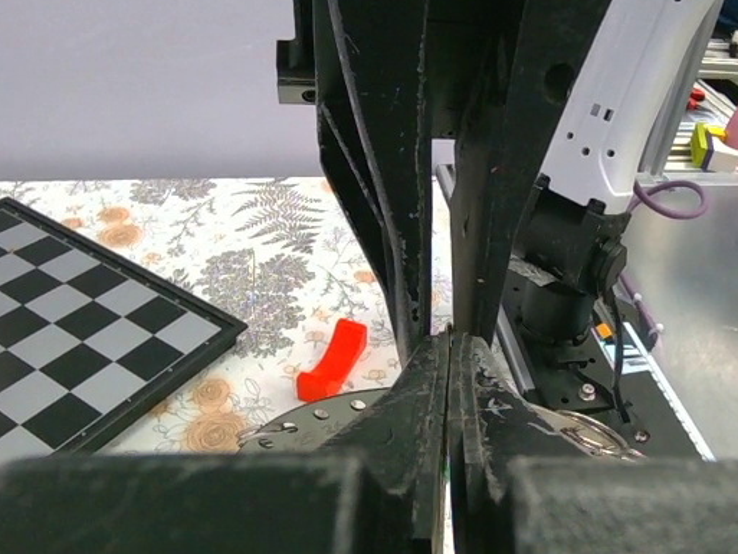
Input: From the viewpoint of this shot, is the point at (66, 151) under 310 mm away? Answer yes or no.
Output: no
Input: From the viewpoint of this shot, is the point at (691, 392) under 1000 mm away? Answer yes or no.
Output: yes
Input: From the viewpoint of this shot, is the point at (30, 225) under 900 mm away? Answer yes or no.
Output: yes
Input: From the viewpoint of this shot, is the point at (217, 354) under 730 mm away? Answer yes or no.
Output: yes
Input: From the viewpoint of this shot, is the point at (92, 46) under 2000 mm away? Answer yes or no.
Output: yes
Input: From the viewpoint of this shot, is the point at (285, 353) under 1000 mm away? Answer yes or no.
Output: yes
